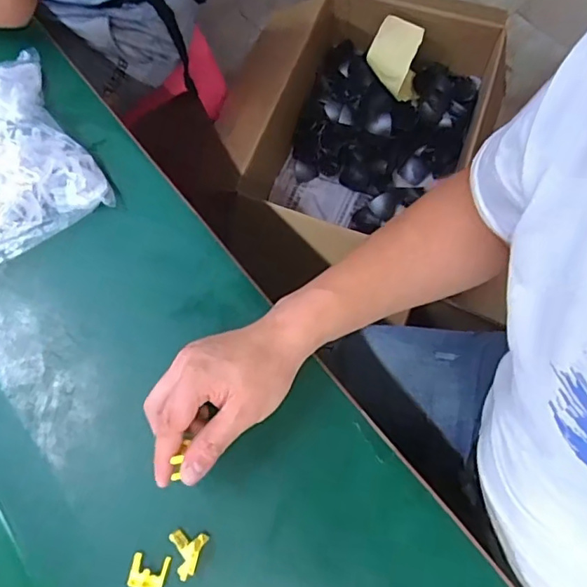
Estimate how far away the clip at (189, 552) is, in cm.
43.4
